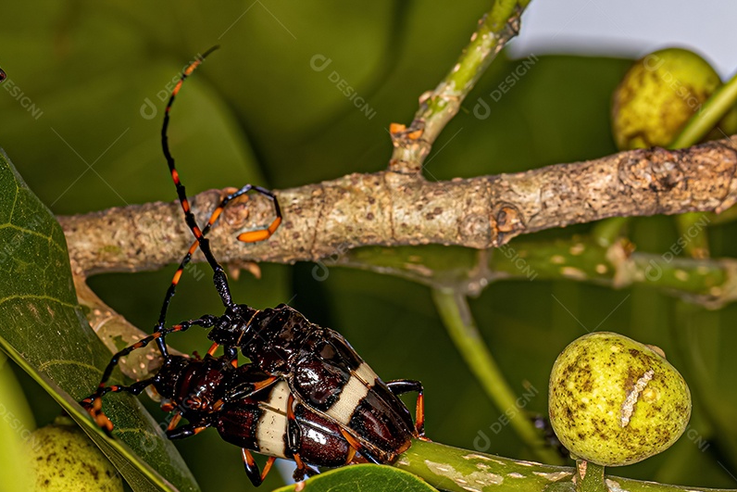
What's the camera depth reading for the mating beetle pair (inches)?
Somewhere near 5.0 inches.
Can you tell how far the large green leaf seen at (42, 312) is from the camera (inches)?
It's roughly 4.2 inches from the lens.
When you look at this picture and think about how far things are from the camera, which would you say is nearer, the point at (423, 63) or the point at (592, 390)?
The closer one is the point at (592, 390).
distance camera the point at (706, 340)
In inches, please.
Roughly 6.3 inches.
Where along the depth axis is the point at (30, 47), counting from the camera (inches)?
Maybe 5.8 inches.
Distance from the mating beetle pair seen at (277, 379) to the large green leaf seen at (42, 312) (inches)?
Best guess: 1.1 inches.
